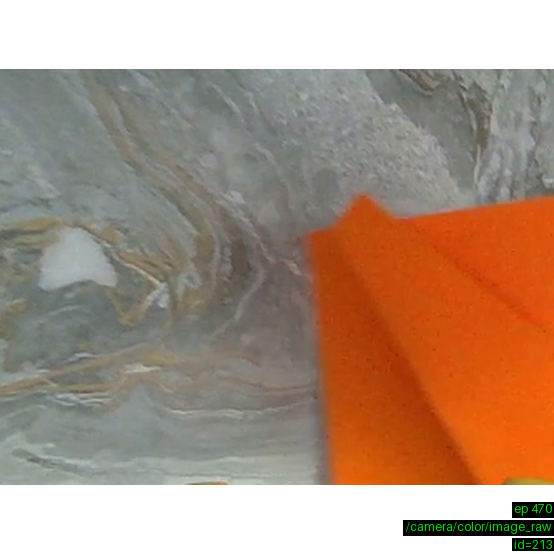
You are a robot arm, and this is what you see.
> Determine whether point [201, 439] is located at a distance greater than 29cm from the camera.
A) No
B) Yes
A) No
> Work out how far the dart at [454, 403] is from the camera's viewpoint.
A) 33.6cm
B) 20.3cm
B) 20.3cm
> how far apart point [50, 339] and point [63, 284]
1.6cm
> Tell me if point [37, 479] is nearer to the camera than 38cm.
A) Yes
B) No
A) Yes
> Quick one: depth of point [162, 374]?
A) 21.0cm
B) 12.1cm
A) 21.0cm
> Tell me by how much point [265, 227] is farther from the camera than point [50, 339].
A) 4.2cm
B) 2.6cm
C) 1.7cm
A) 4.2cm
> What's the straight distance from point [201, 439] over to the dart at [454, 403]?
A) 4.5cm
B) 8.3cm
B) 8.3cm
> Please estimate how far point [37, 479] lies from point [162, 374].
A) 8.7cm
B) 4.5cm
B) 4.5cm
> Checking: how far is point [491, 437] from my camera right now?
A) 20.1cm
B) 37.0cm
A) 20.1cm
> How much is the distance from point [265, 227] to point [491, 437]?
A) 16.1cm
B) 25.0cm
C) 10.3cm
C) 10.3cm
